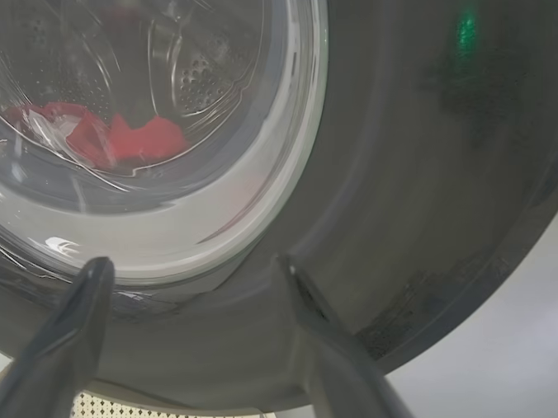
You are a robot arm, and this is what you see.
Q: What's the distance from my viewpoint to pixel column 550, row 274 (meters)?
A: 1.057 meters
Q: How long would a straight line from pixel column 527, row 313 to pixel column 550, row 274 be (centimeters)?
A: 20.1 centimeters
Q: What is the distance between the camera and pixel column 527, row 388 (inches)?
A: 29.3 inches
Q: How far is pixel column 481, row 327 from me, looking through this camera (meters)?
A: 0.844 meters
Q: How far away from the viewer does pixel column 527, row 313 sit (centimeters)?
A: 91.2 centimeters
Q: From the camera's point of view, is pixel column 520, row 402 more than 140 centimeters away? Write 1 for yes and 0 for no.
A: 0
